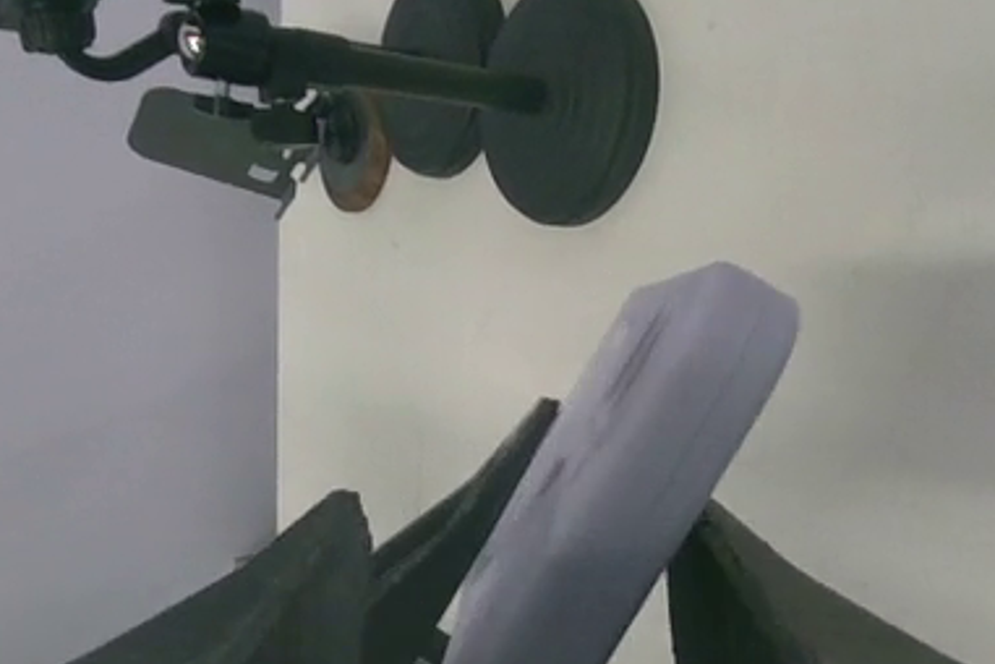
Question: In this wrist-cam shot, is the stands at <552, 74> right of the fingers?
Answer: yes

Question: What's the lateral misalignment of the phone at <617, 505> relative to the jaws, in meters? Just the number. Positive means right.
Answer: 0.012

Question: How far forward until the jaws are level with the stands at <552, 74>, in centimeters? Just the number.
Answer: 31.1

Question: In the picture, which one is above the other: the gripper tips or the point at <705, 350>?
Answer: the point at <705, 350>

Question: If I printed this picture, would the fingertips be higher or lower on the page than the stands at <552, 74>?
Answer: lower

